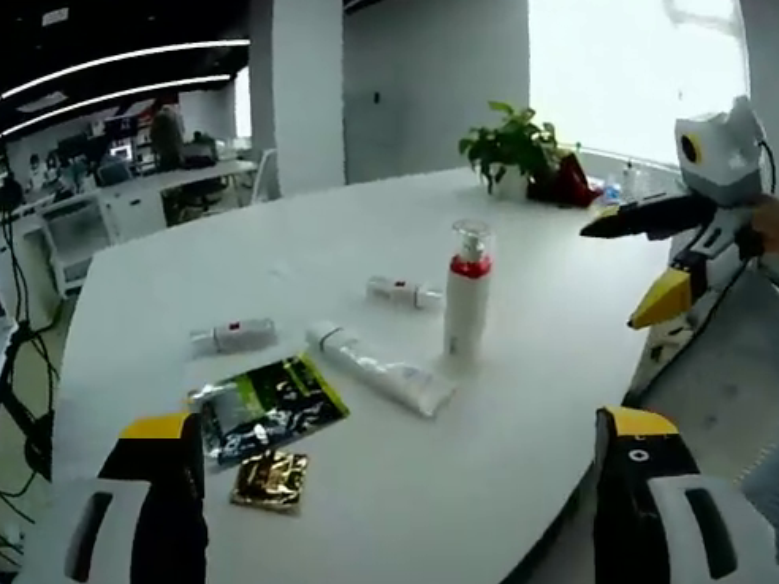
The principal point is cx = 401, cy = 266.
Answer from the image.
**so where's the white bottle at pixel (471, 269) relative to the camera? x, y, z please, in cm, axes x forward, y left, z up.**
33.4, -7.3, -0.8

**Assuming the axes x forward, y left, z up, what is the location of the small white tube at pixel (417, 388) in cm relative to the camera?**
33.3, -1.9, -13.2

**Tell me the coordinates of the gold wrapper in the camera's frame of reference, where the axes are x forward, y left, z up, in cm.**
23.3, 11.2, -18.9

